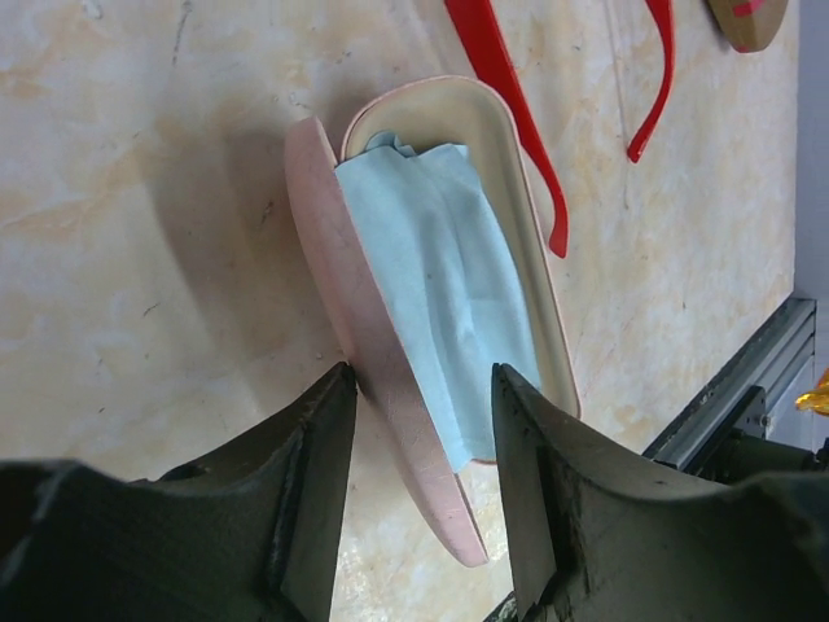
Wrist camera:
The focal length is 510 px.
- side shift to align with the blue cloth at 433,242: Right 0.003 metres.
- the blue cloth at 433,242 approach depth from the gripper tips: 0.054 metres.
